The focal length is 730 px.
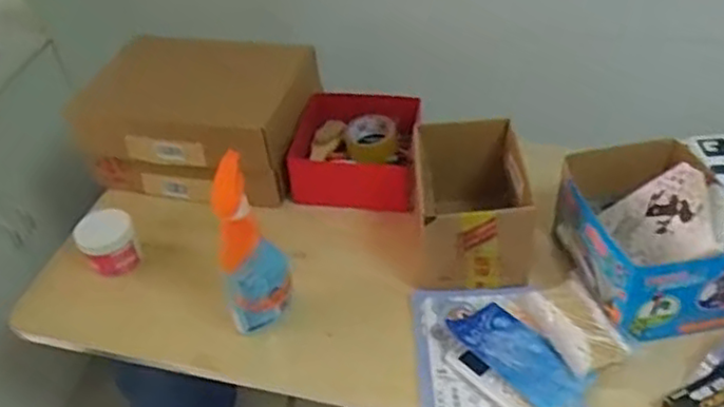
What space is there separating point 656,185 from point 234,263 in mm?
580

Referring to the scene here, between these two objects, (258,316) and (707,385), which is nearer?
(707,385)

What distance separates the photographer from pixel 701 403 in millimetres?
871

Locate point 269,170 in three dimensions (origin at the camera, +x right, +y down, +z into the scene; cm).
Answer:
(-15.5, -5.6, 122.1)

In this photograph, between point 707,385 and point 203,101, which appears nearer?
point 707,385

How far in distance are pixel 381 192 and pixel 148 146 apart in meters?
0.404

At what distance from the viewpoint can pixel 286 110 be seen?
1.312m

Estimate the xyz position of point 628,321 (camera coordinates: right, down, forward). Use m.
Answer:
(0.348, 0.154, 0.949)

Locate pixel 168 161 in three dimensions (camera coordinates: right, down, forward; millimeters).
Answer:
(-328, -71, 1230)

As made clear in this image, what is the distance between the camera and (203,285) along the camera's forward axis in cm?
159.0

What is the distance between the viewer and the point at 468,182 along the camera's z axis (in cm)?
117.6

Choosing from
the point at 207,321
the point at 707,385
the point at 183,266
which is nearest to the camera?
the point at 707,385

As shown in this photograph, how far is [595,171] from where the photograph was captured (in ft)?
3.471

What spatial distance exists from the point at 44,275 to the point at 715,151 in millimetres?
1206

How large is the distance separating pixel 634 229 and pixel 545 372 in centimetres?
24.6

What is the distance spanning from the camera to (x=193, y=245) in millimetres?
1434

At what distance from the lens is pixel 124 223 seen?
1.115 m

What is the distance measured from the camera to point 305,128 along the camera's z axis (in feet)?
4.148

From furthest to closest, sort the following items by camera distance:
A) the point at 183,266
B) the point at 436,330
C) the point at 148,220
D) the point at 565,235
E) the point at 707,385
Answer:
the point at 183,266
the point at 148,220
the point at 565,235
the point at 436,330
the point at 707,385

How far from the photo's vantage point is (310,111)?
50.53 inches

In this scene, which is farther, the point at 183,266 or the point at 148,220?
the point at 183,266

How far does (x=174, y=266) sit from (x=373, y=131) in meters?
0.533

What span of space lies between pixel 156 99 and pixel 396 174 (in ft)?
1.742
